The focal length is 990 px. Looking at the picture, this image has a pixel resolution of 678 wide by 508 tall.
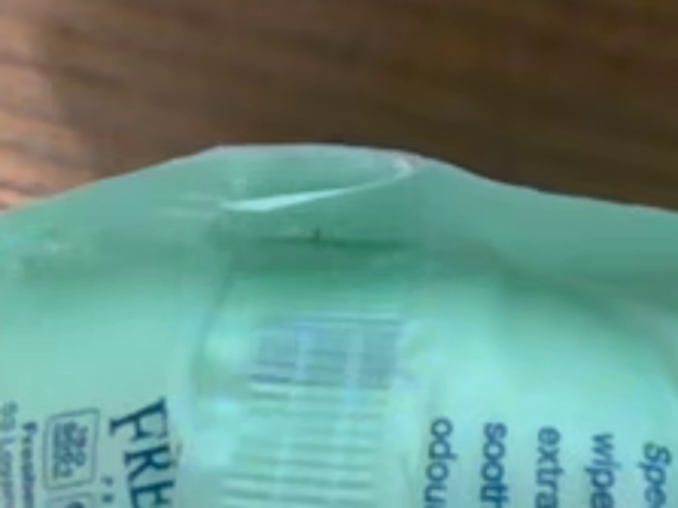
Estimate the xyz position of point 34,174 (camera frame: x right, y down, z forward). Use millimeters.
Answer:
(-31, -8, 105)

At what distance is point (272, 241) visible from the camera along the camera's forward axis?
9.2 centimetres

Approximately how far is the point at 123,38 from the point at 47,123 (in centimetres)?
1.2

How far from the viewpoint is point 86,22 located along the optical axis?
10.0 centimetres

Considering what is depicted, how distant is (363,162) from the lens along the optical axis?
0.093 metres

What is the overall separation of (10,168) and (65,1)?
0.060 ft

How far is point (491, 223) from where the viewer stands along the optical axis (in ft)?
0.295

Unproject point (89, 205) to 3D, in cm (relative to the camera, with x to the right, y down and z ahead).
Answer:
(-2.3, -0.5, 9.5)

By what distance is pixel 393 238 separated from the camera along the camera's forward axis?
0.299 feet

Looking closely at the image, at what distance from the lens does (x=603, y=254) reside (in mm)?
88

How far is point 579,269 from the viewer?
0.291ft

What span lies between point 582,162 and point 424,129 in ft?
0.051

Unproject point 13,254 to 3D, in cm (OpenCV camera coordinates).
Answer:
(-3.0, 0.0, 9.7)

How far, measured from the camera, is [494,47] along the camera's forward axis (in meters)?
0.091

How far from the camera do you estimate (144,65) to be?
0.327 feet

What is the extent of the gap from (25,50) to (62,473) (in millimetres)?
44
